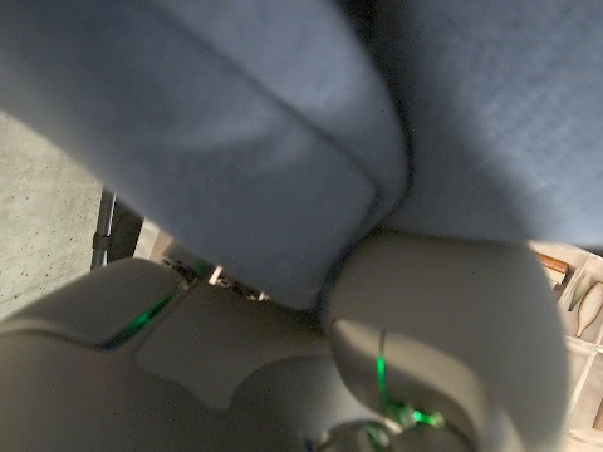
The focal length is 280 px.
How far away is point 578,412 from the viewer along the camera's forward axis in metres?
0.615

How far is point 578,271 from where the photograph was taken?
0.549 meters

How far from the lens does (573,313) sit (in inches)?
22.61

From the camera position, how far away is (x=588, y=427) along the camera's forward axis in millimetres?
623

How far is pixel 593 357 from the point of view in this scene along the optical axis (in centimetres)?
60.1

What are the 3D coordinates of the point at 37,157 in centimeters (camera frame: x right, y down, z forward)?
(-48.1, -11.5, 54.8)

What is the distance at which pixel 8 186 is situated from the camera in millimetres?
511

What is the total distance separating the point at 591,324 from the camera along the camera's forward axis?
0.588 meters

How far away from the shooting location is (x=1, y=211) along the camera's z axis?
0.515m

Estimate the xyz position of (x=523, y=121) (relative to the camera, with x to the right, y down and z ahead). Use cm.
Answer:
(3.8, -1.6, 4.5)

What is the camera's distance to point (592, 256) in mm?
546

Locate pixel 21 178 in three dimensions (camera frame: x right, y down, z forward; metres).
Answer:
(-0.494, -0.077, 0.533)
